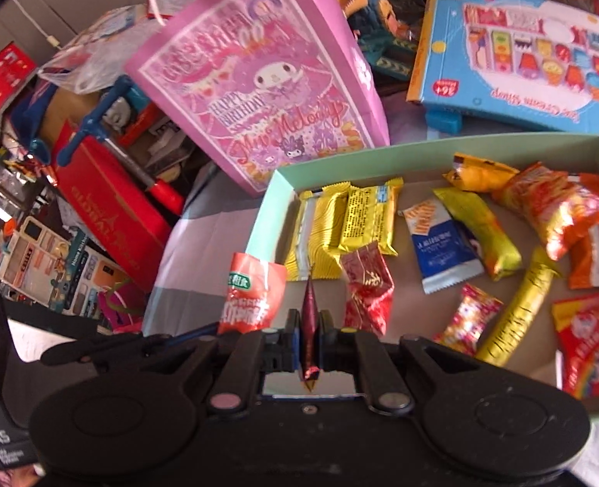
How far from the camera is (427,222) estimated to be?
0.243 metres

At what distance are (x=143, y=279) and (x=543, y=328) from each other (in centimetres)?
94.7

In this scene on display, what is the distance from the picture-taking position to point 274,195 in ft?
1.085

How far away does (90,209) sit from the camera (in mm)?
678

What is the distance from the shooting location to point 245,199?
0.434m

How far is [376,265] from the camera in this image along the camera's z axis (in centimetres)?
23.0

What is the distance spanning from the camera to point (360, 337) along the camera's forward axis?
0.300ft

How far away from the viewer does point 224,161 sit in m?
0.361

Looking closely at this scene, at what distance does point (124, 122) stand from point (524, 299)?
733 mm

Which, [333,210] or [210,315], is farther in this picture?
[210,315]

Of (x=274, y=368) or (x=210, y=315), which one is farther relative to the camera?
(x=210, y=315)

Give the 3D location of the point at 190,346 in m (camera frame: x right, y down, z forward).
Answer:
(-0.035, 0.032, 0.082)

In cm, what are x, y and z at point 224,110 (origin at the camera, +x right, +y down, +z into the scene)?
(-8.6, -15.2, 29.6)

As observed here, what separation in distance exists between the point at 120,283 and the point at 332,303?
0.949m

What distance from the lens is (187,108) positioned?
0.954ft

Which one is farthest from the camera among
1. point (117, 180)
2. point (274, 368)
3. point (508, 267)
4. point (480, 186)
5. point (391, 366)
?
point (117, 180)

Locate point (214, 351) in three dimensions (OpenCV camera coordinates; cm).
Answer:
(-2.6, 3.3, 8.1)

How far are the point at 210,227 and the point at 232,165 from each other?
4.97 inches

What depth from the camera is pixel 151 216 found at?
655 millimetres

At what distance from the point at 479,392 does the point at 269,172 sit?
1.173ft

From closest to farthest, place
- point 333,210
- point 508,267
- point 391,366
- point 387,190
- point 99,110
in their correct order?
point 391,366
point 508,267
point 387,190
point 333,210
point 99,110

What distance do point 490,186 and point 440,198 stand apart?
0.050 m

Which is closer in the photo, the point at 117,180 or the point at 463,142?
the point at 463,142
